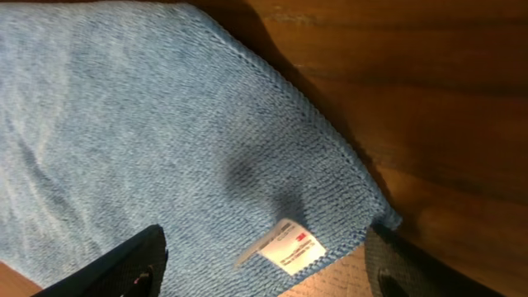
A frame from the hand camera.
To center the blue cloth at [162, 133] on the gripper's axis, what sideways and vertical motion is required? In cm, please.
left by 4.7 and up by 2.5

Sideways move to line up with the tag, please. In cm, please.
right by 1.2

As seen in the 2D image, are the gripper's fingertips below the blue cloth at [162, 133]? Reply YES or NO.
YES

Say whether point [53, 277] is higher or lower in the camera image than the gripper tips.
lower

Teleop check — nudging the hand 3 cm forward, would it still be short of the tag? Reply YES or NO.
NO

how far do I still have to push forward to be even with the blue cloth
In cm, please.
4.6

